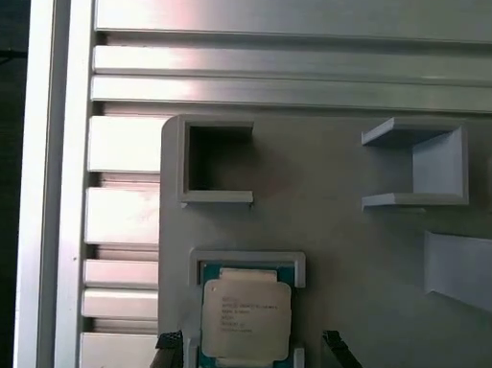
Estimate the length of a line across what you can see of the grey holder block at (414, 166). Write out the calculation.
Actual span ≈ 3.8 cm
Edge pixels: (414, 117), (415, 205)
Span in the image = √((415 − 414)² + (205 − 117)²) = 88 px
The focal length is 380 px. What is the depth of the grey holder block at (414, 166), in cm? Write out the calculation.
Depth = focal length × actual span ÷ span in the image = 380 × 3.8 ÷ 88 = 16.4 cm
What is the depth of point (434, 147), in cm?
18.1
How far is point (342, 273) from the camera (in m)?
0.201
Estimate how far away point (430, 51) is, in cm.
21.4
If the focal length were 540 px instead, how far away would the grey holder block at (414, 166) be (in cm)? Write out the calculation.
Depth = focal length × actual span ÷ span in the image = 540 × 3.8 ÷ 88 = 23.3 cm
